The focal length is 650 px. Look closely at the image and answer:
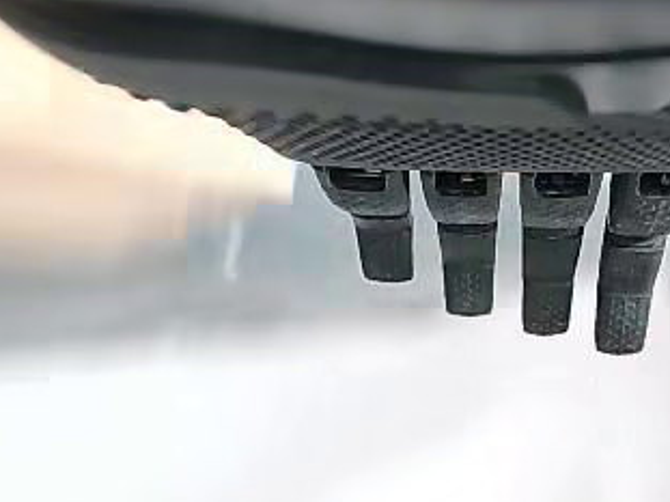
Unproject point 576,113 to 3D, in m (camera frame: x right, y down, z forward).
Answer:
(0.023, -0.013, 0.062)

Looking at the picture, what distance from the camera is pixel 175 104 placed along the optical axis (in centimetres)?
7.7

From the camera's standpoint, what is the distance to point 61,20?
6.4cm

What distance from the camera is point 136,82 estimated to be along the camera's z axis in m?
0.070

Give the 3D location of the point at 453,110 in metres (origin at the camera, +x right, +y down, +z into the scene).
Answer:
(0.012, -0.014, 0.066)

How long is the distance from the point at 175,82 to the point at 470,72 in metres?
0.028

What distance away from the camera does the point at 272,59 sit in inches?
2.51

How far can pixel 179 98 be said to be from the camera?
73 millimetres

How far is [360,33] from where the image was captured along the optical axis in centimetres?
5.8

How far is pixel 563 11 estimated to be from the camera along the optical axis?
5.0cm

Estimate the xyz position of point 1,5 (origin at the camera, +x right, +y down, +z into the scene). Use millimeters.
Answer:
(-26, -19, 65)

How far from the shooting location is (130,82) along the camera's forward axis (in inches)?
2.78

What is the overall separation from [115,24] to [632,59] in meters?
0.042

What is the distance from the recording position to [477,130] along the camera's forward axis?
0.070 m
